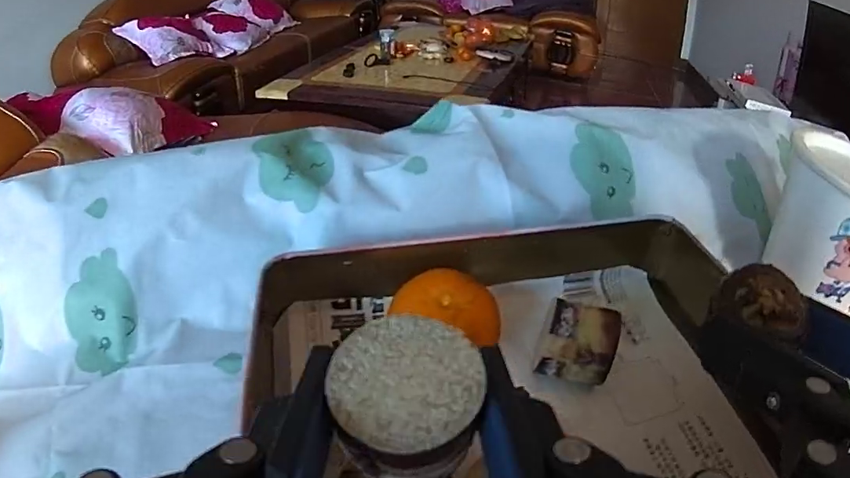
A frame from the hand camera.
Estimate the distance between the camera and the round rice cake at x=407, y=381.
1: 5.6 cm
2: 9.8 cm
2
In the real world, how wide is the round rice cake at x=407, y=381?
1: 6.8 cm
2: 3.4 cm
2
